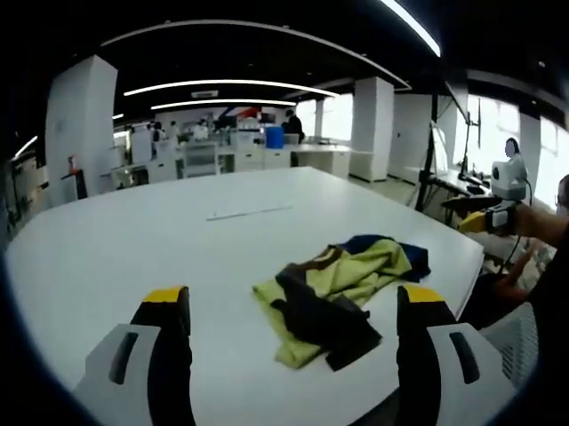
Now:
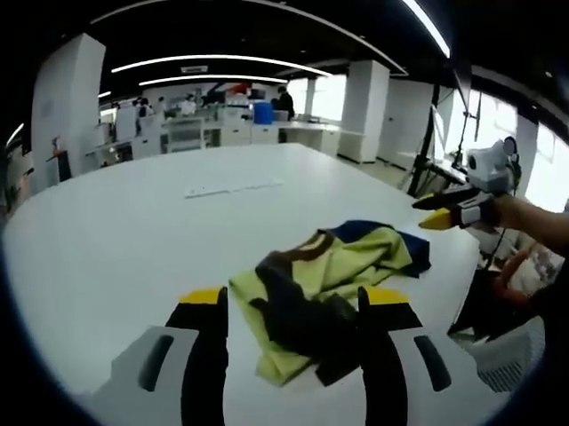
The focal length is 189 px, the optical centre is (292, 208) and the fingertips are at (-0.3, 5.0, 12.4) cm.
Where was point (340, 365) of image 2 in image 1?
[348, 353]
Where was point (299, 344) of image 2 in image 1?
[312, 336]
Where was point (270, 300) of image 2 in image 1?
[288, 301]
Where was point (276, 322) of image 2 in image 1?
[293, 318]
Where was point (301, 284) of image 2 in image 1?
[314, 288]
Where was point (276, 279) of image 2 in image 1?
[294, 284]
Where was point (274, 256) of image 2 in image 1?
[291, 267]
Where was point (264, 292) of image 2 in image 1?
[283, 295]
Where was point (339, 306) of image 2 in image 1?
[346, 305]
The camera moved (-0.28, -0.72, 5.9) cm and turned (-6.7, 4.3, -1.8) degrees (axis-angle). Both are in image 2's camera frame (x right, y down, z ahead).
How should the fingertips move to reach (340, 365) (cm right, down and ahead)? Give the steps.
In image 1: (348, 353)
Lens distortion: too large to triangulate
Depth by eye ≈ 15.2 cm
Right of the camera ≈ 5.4 cm
Down from the camera ≈ 17.7 cm
Offset = (right, down, depth) − fingertips = (5.4, 17.7, 15.2) − (-0.3, 5.0, 12.4) = (5.7, 12.7, 2.8) cm
Between the fingers? no
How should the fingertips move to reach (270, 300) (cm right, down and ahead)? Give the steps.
In image 1: (288, 301)
Lens distortion: small
Without the rotation = (288, 301) rotated by (6.7, -4.3, 1.8) degrees = (272, 275)
Disparity in y = 275 − 300 = -25 px
Pixels from centre = 275 − 208 = 67 px
Depth = (focal length × move down − pixels from centre × move ahead) ÷ disparity = (189 × (-0.72) − 67 × 5.9) ÷ (-25) = (-136.08 − 395.3) ÷ (-25) = -531.38 ÷ (-25) = 21.3 cm
Right of the camera ≈ -2.7 cm
Down from the camera ≈ 11.5 cm
Offset = (right, down, depth) − fingertips = (-2.7, 11.5, 21.3) − (-0.3, 5.0, 12.4) = (-2.4, 6.5, 8.9) cm
Between the fingers? no
